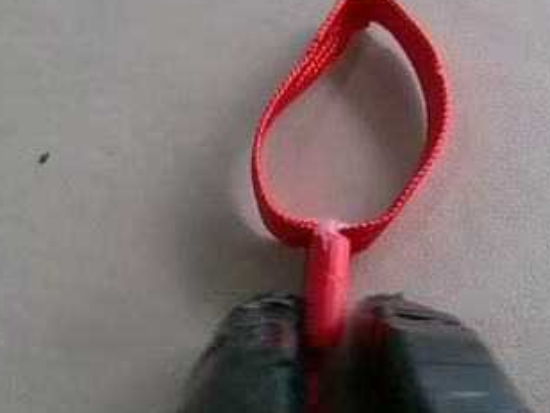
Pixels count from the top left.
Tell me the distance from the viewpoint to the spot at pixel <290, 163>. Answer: about 11.6 cm
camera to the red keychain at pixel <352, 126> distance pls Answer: about 11.9 cm
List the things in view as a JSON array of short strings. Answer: ["red looped strap", "red stick-like piece", "dark gripper fingers", "pale surface", "small dark speck"]
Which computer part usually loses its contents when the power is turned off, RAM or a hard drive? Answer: RAM
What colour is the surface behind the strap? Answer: The surface is a pale greyish beige.
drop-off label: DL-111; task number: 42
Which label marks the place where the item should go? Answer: DL-111
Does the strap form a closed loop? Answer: Yes, the strap forms a closed loop.
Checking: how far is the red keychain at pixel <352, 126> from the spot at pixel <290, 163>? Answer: about 1.3 cm
